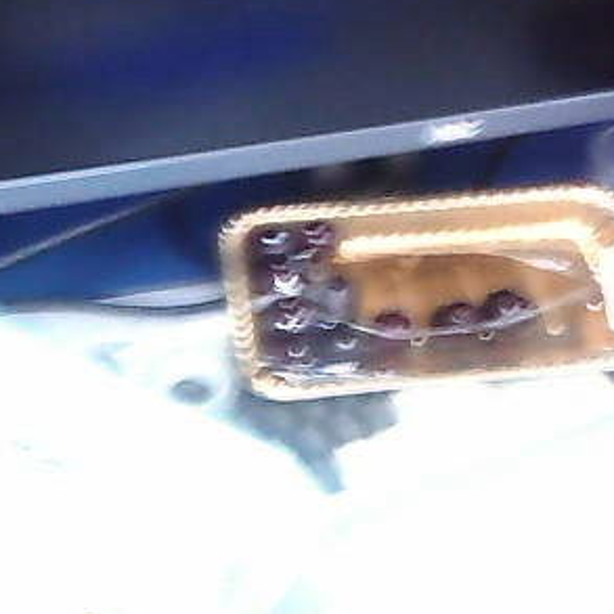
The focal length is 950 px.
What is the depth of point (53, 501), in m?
0.399
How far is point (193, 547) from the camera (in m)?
0.392
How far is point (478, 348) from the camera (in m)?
0.490
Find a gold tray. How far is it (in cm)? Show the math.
Position in the image: (409, 256)
Edge pixels: (229, 308), (601, 275)
Apparent span = √((601 − 229)² + (308 − 275)²) = 373 px
Actual span ≈ 20.6 cm
Distance from the camera = focal length × actual span ÷ apparent span = 950 × 20.6 ÷ 373 = 52.5 cm
